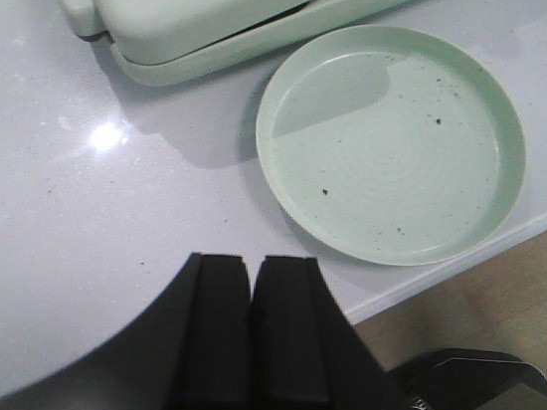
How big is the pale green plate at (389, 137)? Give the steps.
Actual span ≈ 18.7 cm
Opposite edges: (260, 110), (522, 180)
Span in the image = √((522 - 260)² + (180 - 110)²) = 271 px
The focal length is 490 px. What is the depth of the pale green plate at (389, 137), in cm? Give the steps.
Distance = focal length × actual span / span in the image = 490 × 18.7 / 271 = 33.8 cm
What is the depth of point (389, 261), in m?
0.32
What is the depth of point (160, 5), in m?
0.29
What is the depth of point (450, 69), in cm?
38.2
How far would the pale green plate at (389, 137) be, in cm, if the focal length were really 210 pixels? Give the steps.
Distance = focal length × actual span / span in the image = 210 × 18.7 / 271 = 14.5 cm
